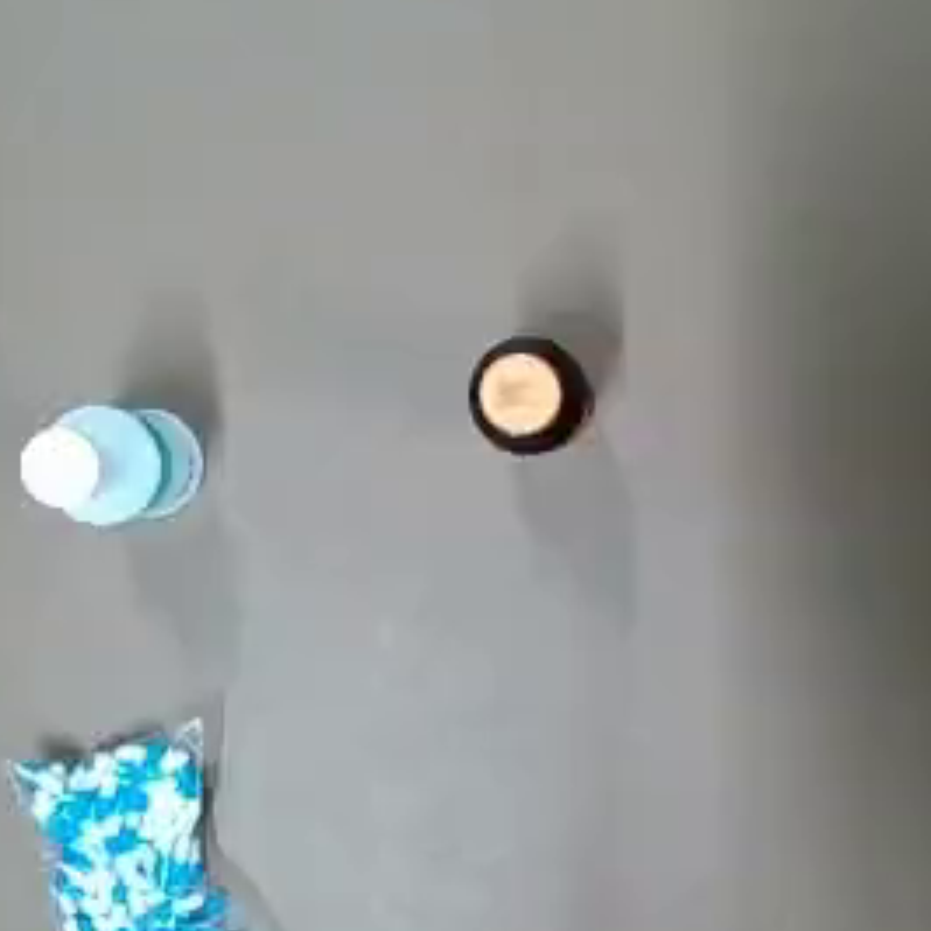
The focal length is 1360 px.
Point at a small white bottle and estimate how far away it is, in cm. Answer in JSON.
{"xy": [110, 467], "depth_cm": 50.5}
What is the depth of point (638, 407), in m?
0.579
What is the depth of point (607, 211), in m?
0.569
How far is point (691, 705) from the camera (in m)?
0.594
